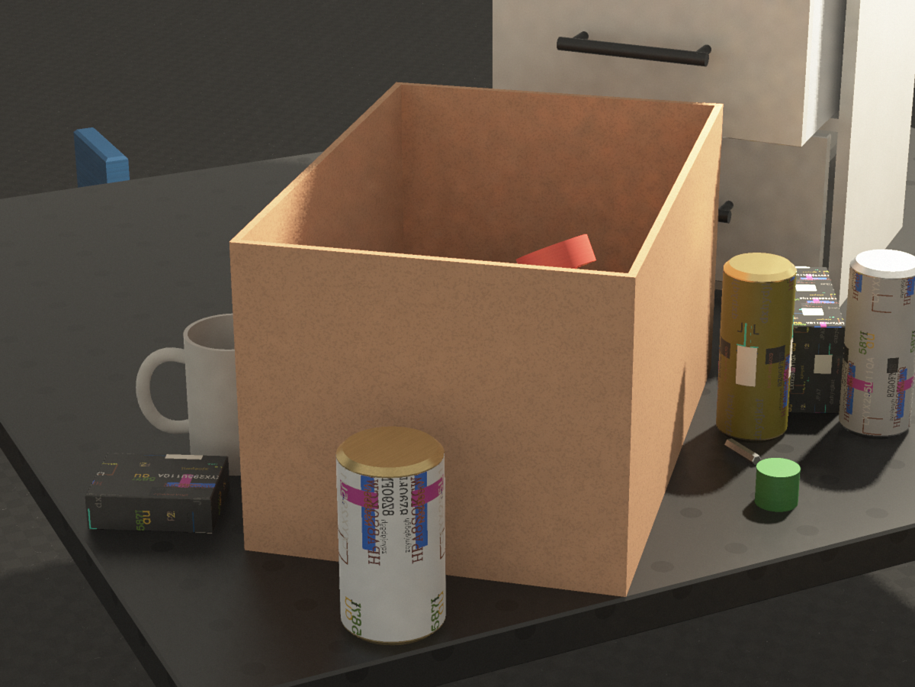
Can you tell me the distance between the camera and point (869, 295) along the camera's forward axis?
1523 millimetres

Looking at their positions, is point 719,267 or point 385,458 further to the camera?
point 719,267

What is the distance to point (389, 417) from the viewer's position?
134.6 centimetres

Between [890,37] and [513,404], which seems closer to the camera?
[513,404]

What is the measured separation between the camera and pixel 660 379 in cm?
141.4

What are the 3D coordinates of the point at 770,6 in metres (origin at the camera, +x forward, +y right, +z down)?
(1.642, 0.245, -0.263)

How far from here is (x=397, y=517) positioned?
1259 millimetres

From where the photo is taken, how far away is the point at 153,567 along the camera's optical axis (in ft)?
4.563

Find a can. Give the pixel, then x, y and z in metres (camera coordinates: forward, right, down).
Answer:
[879,345], at (1.534, 0.308, 0.001)

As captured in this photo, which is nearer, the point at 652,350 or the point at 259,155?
the point at 652,350

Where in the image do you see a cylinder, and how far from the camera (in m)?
[777, 485], 1.452 m

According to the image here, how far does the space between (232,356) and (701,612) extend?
1.226 feet

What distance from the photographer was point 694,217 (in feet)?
4.931

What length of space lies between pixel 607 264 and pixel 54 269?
538 mm

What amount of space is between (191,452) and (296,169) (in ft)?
2.253

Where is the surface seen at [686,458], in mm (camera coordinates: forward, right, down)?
(1539, 168, 84)

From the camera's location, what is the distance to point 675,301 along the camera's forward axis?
1.447m

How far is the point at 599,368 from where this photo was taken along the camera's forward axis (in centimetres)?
129.5

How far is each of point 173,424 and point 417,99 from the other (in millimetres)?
333
